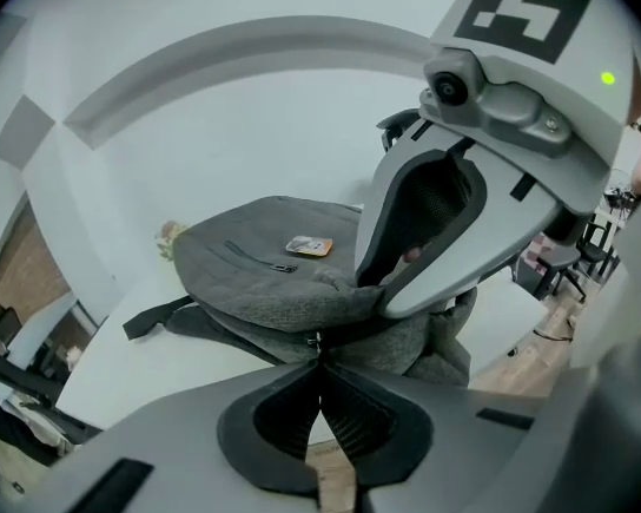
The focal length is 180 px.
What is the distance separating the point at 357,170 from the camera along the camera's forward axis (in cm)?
76.7

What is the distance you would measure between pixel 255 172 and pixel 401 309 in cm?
76.0

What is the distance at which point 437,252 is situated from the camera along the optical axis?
0.074m

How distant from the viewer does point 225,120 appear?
21.84 inches

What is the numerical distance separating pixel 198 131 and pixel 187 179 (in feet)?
0.646

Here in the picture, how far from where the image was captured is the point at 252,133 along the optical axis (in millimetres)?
605

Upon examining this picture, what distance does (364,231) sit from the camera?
0.113m

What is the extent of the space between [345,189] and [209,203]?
601 mm

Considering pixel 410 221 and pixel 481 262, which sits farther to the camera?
pixel 410 221

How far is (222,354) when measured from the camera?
17.0 centimetres

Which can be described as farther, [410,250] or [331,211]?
[331,211]

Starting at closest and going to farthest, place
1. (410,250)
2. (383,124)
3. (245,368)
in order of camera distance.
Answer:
(410,250), (245,368), (383,124)

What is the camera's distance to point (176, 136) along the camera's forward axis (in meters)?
0.519

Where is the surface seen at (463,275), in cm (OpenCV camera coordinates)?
(6.0, 0.7, 6.2)

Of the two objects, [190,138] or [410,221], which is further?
[190,138]

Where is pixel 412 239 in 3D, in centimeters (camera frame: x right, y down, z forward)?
(6.3, -1.2, 11.3)

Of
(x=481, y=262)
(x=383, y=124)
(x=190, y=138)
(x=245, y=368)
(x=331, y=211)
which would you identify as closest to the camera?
(x=481, y=262)

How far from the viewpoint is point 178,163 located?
56.7cm

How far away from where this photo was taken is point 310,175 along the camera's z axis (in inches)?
28.82

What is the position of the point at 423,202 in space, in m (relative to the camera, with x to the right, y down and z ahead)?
(0.064, -0.035, 0.101)

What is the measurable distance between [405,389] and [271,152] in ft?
2.610

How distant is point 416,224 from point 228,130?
0.782m
